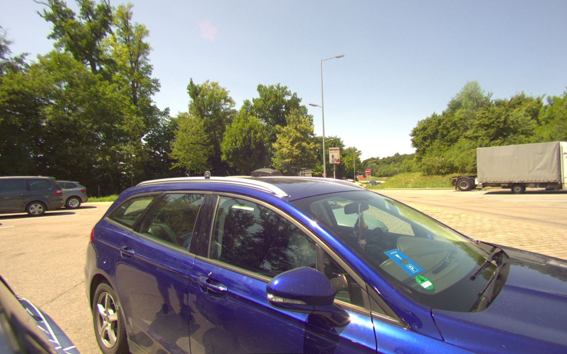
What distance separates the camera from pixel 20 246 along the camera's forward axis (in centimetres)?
686

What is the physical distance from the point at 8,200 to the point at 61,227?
14.7 ft

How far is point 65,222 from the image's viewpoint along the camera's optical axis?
10963mm

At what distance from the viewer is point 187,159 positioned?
107ft

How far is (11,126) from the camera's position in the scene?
71.0 ft

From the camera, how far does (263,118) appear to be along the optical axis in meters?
72.9

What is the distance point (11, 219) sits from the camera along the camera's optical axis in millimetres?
11907

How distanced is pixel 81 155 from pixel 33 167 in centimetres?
314

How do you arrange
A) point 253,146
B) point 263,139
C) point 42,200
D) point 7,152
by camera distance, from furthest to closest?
point 263,139
point 253,146
point 7,152
point 42,200

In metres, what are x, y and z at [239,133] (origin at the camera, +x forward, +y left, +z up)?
(35.56, 4.75, 4.95)

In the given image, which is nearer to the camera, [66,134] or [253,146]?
[66,134]

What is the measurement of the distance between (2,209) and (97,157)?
44.2 ft

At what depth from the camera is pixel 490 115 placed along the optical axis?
3576 cm

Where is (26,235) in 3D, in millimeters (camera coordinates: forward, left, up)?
(8296, 7105, -1624)

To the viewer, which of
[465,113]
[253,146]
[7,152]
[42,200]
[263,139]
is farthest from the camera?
[465,113]

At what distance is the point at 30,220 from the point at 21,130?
1877 centimetres

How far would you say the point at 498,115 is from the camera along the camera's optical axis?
34908 millimetres

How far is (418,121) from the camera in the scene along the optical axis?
5189 centimetres

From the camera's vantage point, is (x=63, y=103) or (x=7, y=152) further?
(x=63, y=103)

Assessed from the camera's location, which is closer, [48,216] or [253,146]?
[48,216]

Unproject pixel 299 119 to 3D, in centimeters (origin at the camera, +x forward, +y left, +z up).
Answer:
(2513, -177, 471)

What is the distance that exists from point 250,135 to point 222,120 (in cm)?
1774

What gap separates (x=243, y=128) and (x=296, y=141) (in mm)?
11297
